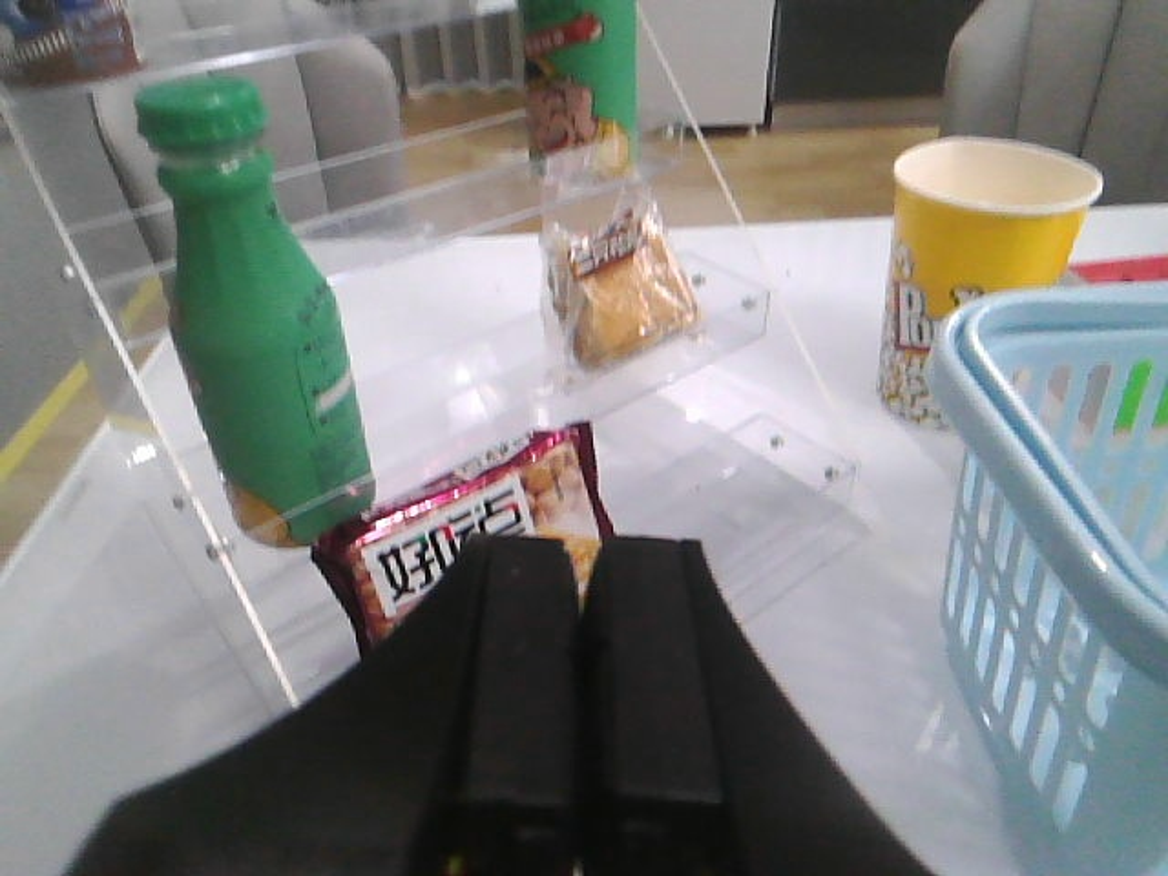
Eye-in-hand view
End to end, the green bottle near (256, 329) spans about 192 millimeters.
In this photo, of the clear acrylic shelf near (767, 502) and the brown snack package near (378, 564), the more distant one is the clear acrylic shelf.
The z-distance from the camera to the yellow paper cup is 522 millimeters.
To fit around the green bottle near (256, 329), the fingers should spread 61 millimeters.
